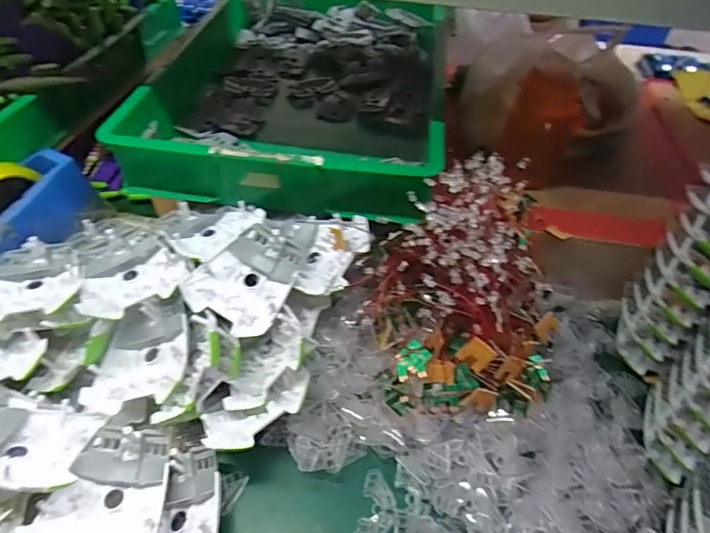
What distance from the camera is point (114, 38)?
721 millimetres

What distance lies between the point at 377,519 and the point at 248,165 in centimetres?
36.0

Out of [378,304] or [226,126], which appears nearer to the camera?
[378,304]

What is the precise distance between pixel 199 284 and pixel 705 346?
0.469 meters

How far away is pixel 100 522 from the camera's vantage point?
37.2 centimetres

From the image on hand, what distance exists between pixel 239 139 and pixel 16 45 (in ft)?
1.199

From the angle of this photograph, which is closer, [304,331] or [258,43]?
[304,331]

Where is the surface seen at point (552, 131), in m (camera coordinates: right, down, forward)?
(0.230, -0.157, 0.539)

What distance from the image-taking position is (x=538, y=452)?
1.421 feet

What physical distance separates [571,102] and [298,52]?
1.520 feet

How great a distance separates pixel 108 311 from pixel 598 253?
519mm

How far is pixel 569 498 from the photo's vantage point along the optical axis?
15.99 inches

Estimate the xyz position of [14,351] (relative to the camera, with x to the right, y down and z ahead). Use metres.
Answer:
(-0.342, 0.085, 0.467)

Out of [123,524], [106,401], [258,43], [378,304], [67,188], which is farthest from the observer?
[258,43]

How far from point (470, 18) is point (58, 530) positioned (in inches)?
32.61

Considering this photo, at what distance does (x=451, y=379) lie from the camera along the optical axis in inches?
17.24

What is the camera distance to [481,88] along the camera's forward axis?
64.2cm

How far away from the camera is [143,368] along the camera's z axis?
44.3cm

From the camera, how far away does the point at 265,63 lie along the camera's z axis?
30.48 inches

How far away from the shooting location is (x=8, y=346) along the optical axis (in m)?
0.464

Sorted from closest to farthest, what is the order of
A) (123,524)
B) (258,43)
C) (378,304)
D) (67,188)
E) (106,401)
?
(123,524) → (106,401) → (378,304) → (67,188) → (258,43)

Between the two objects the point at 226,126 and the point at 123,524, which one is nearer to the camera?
the point at 123,524

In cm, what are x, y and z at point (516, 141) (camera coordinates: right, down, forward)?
(20.1, -15.5, 57.7)
